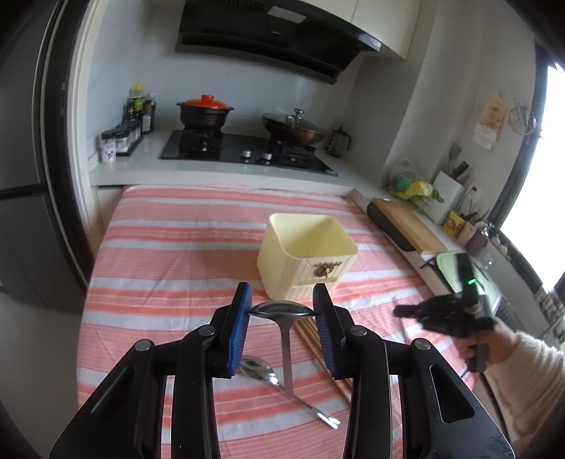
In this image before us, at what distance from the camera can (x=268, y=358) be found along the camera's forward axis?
316 mm

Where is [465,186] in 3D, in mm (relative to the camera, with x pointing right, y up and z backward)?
(950, 244, -804)

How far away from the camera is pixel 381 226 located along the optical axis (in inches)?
29.53

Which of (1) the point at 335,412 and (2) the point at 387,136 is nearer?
(1) the point at 335,412

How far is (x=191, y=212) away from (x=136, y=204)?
170mm

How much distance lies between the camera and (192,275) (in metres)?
0.400

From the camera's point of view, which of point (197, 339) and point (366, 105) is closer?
point (197, 339)

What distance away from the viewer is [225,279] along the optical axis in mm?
418

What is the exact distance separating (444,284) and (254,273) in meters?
0.550

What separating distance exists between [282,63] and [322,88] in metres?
0.333

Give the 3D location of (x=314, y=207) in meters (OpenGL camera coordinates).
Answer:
(0.120, 0.093, -0.759)

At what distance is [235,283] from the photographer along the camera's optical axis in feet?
1.365

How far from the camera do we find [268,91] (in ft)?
3.365

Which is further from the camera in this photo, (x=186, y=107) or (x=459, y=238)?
(x=459, y=238)

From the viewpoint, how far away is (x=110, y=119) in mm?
568

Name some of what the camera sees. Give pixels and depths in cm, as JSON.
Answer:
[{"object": "steel spoon", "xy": [283, 310], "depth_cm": 11.9}, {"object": "striped cloth", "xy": [170, 254], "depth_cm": 42.2}]

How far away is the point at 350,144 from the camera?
3.953 ft

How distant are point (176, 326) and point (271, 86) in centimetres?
119.9
